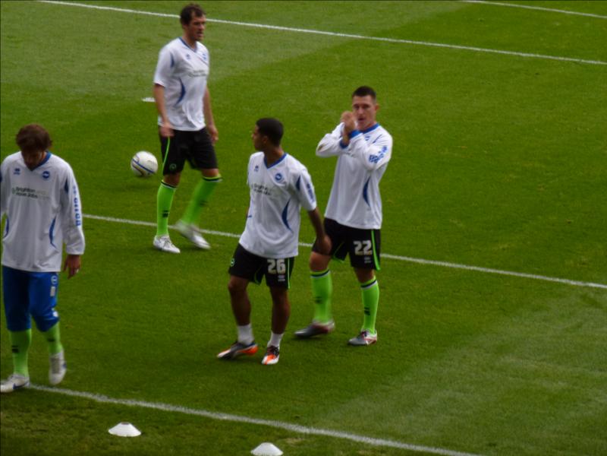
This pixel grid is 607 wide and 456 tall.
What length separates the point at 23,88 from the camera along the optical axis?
37250 mm

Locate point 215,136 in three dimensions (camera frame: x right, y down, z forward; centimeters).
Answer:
(-97, -101, 2578)

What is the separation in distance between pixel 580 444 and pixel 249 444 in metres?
2.41

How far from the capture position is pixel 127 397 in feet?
58.8

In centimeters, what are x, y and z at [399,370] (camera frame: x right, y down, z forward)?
(80, 119, 1942)

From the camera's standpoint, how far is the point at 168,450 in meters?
16.3

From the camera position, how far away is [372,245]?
20.3 metres

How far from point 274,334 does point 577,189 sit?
11501mm

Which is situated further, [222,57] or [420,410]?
[222,57]

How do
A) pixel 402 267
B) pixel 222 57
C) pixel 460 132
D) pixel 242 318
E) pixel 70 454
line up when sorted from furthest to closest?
pixel 222 57, pixel 460 132, pixel 402 267, pixel 242 318, pixel 70 454

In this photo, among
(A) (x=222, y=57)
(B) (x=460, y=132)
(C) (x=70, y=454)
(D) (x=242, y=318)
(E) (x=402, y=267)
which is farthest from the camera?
(A) (x=222, y=57)

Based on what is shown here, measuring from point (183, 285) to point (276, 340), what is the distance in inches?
156

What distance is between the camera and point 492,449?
54.4ft

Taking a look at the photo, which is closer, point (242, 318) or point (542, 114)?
point (242, 318)

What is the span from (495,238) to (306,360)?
728cm

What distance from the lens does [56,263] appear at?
17672mm

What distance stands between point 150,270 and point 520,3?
26671 millimetres

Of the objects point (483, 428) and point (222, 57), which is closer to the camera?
point (483, 428)

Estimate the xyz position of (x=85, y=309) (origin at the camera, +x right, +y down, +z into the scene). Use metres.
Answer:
(-2.04, 0.76, 21.75)

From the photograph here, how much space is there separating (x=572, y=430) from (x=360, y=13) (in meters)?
30.5

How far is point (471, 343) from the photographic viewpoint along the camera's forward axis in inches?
816

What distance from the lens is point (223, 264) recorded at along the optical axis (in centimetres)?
2464

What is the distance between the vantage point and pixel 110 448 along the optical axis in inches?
641
